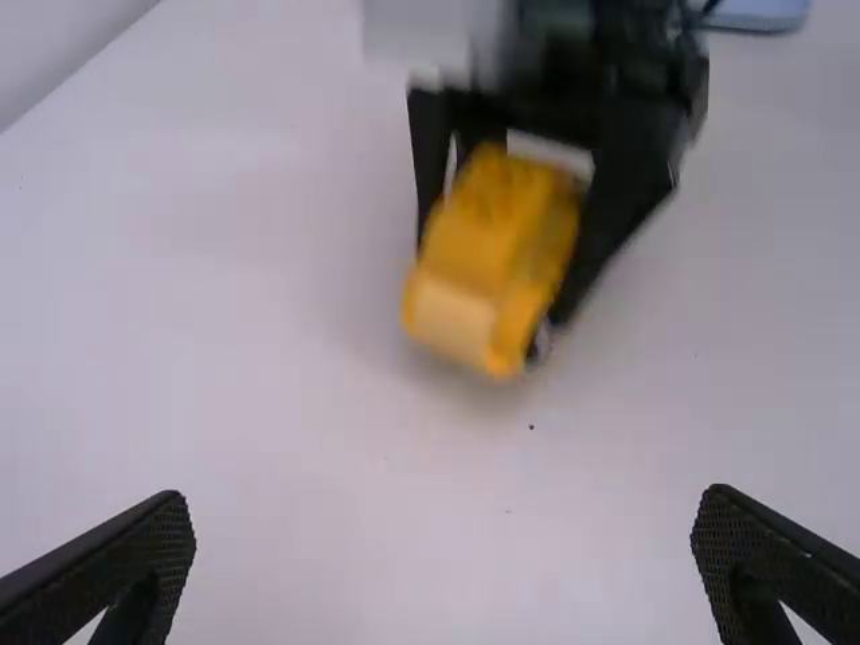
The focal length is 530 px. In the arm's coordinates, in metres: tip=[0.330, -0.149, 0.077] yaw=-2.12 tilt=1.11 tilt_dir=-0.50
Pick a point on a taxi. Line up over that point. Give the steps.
Taxi: pixel (487, 247)
Spot straight below the gripper: (476, 618)
Offset right in the picture ≈ 0.013 m
Offset up in the picture ≈ 0.104 m
Picture right, in the arm's axes = (cos(yaw), sin(yaw)) = (cos(-2.12), sin(-2.12)) = (-0.522, -0.853)
Picture up, in the arm's axes = (-sin(yaw), cos(yaw)) = (0.853, -0.522)
Move = offset right · picture right + offset up · picture up = 0.013 · (-0.522, -0.853) + 0.104 · (0.853, -0.522) = (0.082, -0.065) m
New position = tip + move = (0.330, -0.149) + (0.082, -0.065) = (0.412, -0.214) m
Length of the move = √(0.082² + (-0.065)²) = 0.105 m
Already lined up (within 0.02 m)? 0.105 ≥ 0.02, so no
